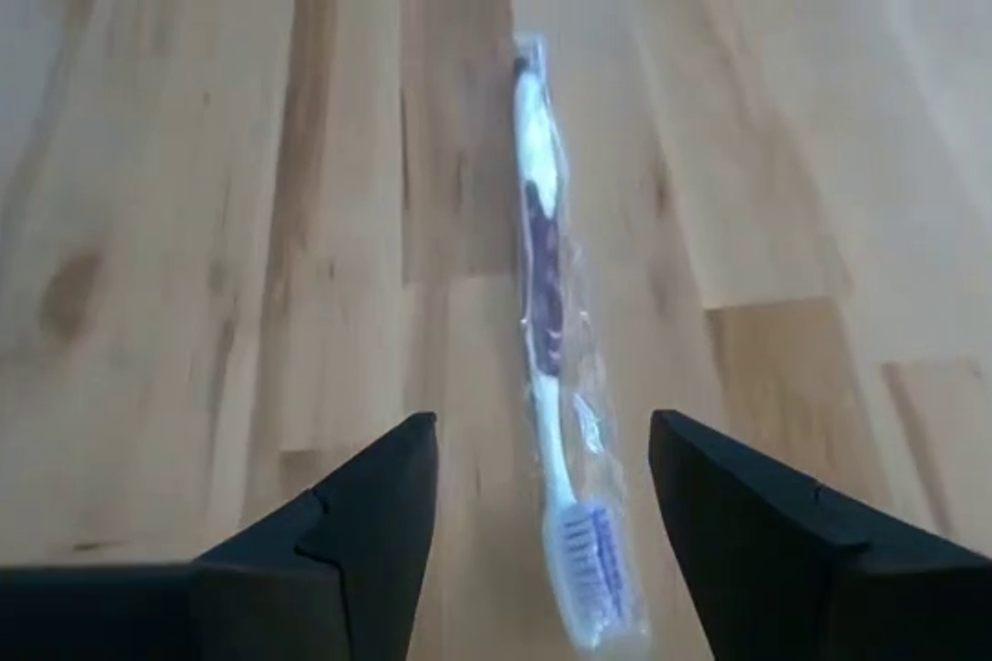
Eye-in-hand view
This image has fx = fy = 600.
Question: The wrapped toothbrush at (x=552, y=404) within 0.1m of the fingers' ends?
Answer: yes

